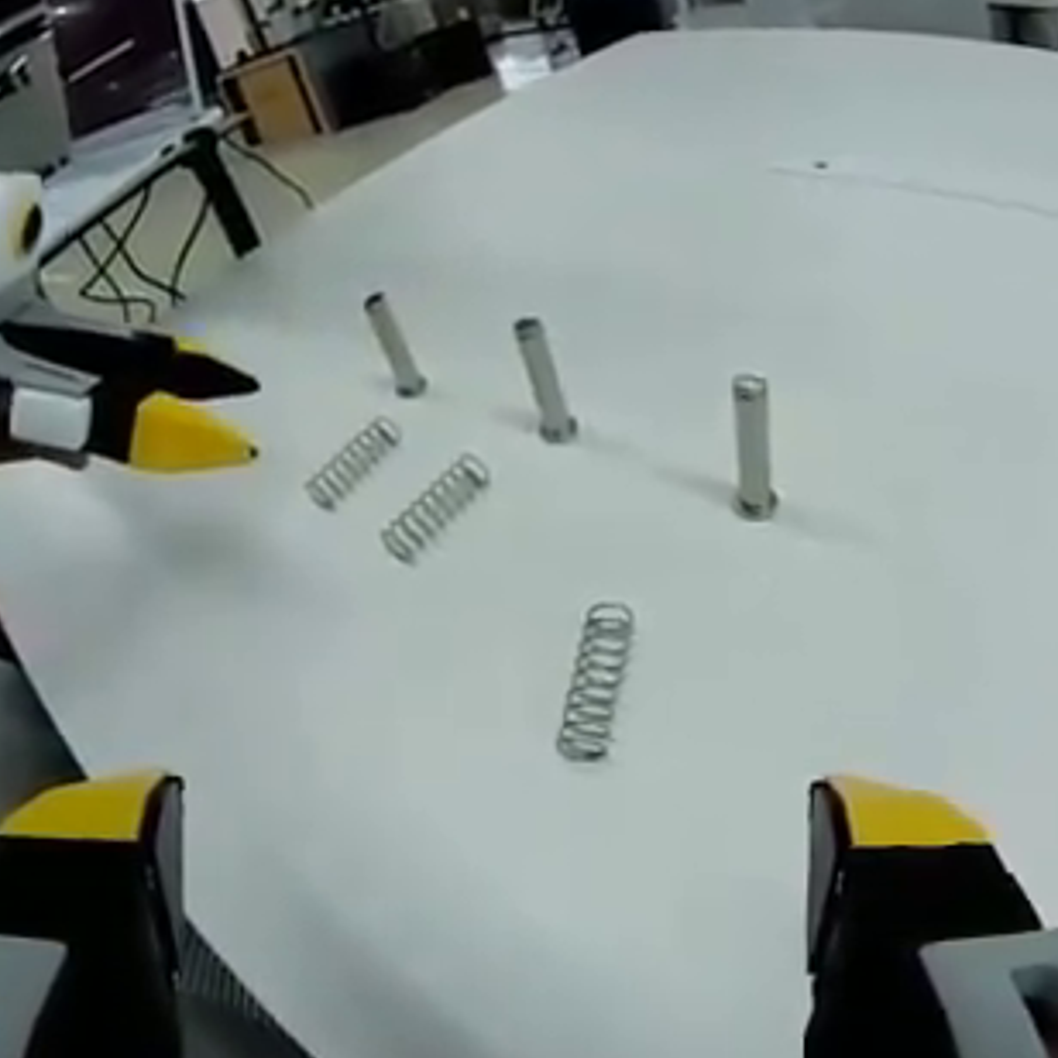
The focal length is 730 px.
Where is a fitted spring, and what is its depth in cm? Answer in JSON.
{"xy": [465, 479], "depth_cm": 32.2}
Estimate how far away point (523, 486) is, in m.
0.310
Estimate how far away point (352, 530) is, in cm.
32.2
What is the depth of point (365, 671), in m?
0.260
